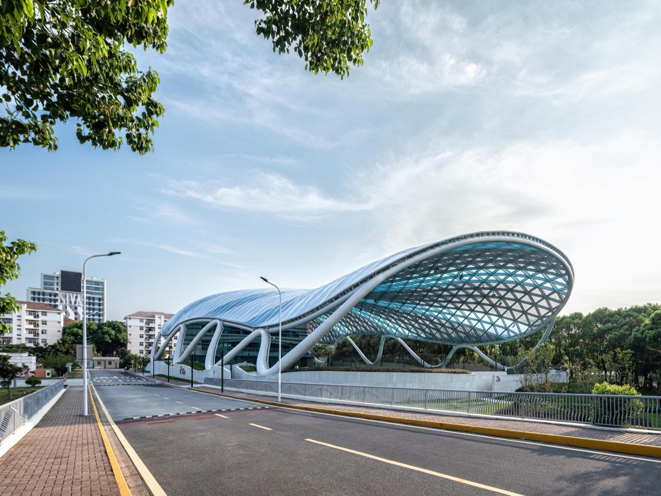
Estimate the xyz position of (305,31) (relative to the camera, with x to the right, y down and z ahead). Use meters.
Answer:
(-0.38, -3.40, 6.75)

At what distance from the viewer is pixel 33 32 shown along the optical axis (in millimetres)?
5388

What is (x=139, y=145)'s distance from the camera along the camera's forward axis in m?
7.37

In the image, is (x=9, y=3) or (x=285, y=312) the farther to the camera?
(x=285, y=312)

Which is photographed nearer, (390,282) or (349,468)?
(349,468)

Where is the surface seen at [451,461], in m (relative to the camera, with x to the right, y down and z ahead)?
(2.62, 4.59, 9.11)

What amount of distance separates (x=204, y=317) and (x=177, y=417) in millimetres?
52398

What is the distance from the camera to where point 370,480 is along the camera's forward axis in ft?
25.2

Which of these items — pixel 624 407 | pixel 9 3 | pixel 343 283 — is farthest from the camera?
pixel 343 283

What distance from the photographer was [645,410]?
1228 cm

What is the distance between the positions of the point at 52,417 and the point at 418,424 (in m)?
16.7

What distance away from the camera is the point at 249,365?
53343 mm

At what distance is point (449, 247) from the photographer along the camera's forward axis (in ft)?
118

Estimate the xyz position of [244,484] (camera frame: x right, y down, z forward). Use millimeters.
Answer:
(-1532, 4235, 7728)

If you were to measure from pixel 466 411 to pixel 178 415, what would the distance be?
12984mm

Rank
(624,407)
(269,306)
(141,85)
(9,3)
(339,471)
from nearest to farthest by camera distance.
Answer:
(9,3) < (141,85) < (339,471) < (624,407) < (269,306)

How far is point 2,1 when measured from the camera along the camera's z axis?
3.78 m

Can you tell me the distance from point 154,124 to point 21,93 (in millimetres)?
1784

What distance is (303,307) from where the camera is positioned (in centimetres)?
4522

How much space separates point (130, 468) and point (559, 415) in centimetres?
1285

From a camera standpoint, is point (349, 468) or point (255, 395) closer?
point (349, 468)

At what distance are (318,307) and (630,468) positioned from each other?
34.0 metres

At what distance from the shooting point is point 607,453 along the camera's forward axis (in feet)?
32.0
